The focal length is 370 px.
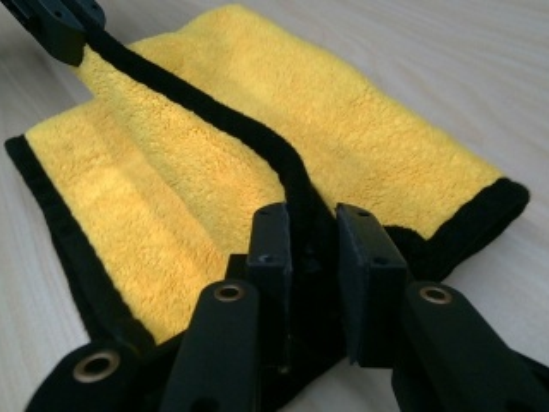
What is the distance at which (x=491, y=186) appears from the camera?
115 mm

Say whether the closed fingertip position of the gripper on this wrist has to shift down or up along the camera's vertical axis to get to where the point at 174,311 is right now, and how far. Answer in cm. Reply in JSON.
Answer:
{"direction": "down", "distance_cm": 2.7}

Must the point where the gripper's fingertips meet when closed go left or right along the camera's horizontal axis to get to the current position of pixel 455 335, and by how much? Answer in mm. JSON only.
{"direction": "right", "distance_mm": 20}

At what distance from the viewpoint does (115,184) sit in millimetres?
173

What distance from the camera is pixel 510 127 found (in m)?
0.17

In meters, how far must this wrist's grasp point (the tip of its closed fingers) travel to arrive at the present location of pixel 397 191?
0.04

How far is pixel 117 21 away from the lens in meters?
0.28

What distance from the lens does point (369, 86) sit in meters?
0.17

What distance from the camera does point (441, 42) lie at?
8.42 inches

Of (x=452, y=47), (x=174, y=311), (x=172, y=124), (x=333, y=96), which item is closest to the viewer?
(x=174, y=311)

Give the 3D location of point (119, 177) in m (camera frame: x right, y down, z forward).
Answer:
(-0.073, -0.013, 0.175)

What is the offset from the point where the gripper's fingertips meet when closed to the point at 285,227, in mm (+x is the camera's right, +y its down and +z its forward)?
(-6, -4, -25)

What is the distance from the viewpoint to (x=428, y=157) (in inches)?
5.19

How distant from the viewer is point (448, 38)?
215mm

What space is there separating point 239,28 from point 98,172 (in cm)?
11.2

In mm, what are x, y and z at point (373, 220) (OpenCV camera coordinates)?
(24, 4, 90)

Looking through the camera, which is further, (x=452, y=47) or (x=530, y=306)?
(x=452, y=47)

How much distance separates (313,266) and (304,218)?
13 millimetres

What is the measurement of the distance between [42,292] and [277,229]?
0.13 meters

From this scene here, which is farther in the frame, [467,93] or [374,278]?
[467,93]

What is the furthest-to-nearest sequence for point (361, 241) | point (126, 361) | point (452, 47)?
1. point (452, 47)
2. point (361, 241)
3. point (126, 361)

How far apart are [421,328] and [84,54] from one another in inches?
7.21

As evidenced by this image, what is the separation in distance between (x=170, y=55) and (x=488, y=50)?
17.3cm

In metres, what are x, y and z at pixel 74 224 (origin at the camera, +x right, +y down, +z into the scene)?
(-0.090, 0.008, 0.166)

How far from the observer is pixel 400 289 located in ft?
0.23

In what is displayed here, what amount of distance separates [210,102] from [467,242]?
0.10m

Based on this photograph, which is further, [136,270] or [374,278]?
[136,270]
